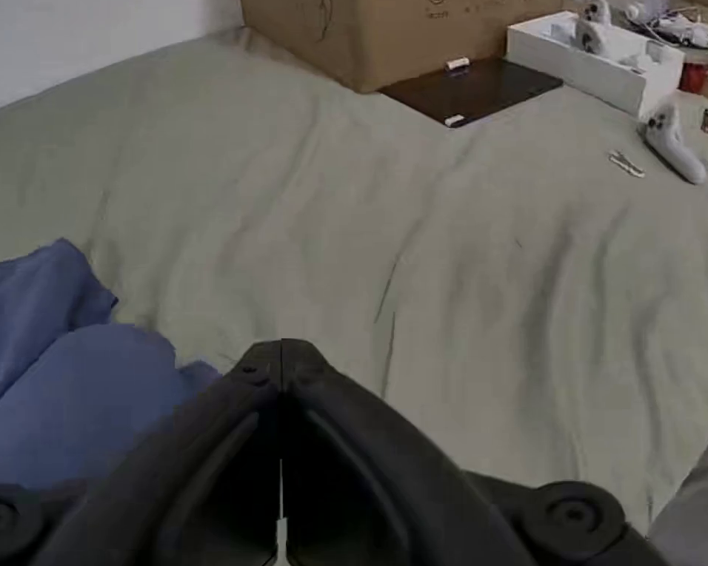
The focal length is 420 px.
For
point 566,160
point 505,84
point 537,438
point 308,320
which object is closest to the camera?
point 537,438

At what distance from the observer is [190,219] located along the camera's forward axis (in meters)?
0.413

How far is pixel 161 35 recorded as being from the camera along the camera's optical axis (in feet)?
2.757

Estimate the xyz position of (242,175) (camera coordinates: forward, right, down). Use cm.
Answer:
(46.1, -12.8, -12.2)

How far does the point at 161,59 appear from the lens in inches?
30.92

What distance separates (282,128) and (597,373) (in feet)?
1.524

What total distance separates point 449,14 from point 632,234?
452mm

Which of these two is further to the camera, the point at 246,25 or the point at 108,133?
the point at 246,25

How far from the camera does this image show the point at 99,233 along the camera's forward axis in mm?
404

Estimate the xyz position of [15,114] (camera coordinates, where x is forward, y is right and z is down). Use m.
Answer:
(0.658, -0.737, -0.332)

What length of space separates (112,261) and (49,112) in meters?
0.552

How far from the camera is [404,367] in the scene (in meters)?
0.305

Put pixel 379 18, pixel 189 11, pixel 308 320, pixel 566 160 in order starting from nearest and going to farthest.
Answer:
pixel 308 320 < pixel 566 160 < pixel 379 18 < pixel 189 11

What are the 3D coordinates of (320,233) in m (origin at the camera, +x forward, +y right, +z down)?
(0.396, -0.032, -0.047)

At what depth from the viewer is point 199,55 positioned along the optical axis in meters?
0.771

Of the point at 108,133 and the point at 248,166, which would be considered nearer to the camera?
the point at 248,166

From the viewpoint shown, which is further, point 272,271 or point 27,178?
point 27,178

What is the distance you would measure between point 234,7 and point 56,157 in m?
0.669

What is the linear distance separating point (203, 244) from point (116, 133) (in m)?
0.338

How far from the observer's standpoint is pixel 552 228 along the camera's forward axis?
388 mm

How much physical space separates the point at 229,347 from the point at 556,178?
38.1 centimetres

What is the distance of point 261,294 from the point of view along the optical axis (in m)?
0.351

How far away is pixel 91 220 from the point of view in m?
0.416
